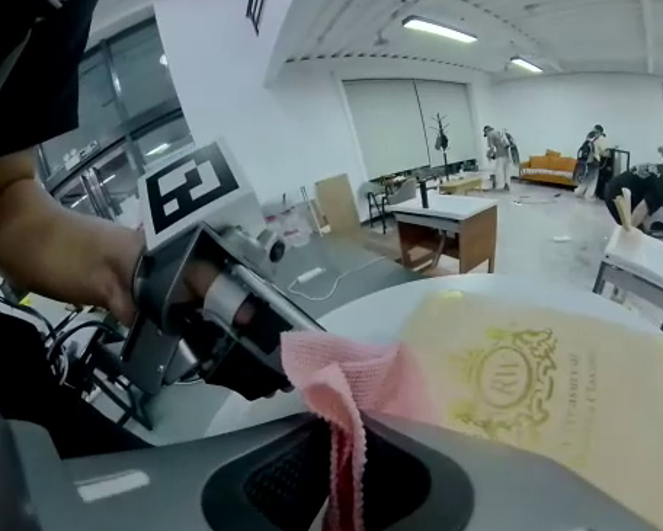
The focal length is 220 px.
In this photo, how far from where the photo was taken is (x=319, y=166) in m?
3.404

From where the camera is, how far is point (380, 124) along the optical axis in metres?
3.720

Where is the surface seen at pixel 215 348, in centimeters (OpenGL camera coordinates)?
(-7.9, -5.4, -13.2)

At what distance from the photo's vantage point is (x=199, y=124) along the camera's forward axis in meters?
2.571

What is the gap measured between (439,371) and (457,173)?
5.796 meters

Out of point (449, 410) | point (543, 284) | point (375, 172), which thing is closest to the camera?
point (449, 410)

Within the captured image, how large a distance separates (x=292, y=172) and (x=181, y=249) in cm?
350.1

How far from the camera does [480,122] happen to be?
442.0 centimetres

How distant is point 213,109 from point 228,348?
3.644 m

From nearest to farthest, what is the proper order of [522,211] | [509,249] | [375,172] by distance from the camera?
[509,249], [522,211], [375,172]

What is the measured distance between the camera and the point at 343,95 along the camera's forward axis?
3.249 meters

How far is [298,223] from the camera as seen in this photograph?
303.2 cm

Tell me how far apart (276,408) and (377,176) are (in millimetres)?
4280

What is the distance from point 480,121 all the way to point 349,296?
19.451 ft

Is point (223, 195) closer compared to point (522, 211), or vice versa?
point (223, 195)

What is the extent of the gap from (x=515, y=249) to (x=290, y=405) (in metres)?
2.779

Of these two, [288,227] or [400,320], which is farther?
[288,227]

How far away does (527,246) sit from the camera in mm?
1990

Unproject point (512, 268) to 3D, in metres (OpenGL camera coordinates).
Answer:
(1.727, 0.025, -1.736)

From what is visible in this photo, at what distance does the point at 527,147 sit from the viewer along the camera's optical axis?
163.13 inches

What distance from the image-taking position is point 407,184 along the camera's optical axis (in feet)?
8.556

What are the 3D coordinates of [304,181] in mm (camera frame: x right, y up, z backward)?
(-419, 1310, -3358)

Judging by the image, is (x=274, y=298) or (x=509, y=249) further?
(x=509, y=249)
